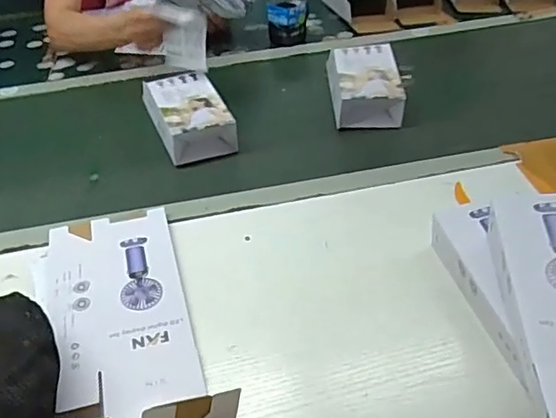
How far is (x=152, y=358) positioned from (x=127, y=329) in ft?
0.149

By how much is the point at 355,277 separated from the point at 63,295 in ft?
1.068

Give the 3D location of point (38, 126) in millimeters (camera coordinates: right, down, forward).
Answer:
(-436, -150, 991)

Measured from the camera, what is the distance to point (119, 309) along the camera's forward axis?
1.918ft

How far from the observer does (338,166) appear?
33.16 inches

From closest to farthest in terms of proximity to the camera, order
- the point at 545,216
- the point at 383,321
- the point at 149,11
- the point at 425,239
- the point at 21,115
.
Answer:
the point at 545,216 → the point at 383,321 → the point at 425,239 → the point at 149,11 → the point at 21,115

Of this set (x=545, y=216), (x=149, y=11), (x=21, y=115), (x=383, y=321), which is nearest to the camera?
(x=545, y=216)

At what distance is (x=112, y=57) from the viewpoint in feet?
3.560

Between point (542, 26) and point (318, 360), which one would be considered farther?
point (542, 26)

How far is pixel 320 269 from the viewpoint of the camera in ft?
2.075

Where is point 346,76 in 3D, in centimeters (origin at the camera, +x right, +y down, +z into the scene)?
(10.3, -20.1, 84.4)

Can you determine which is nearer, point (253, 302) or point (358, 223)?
point (253, 302)

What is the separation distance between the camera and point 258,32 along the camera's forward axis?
112.0 centimetres

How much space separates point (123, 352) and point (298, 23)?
28.00 inches

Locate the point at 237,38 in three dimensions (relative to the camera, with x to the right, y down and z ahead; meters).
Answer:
(-0.084, -0.349, 1.134)

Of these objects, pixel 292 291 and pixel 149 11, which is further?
pixel 149 11

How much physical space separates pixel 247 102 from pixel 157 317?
44.2 centimetres

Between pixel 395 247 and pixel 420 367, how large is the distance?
0.157m

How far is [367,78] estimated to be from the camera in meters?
0.835

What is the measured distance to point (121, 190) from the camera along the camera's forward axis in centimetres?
81.7

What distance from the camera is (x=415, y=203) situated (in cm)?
68.4

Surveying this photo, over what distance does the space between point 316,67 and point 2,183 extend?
1.983ft

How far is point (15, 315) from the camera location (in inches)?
20.04
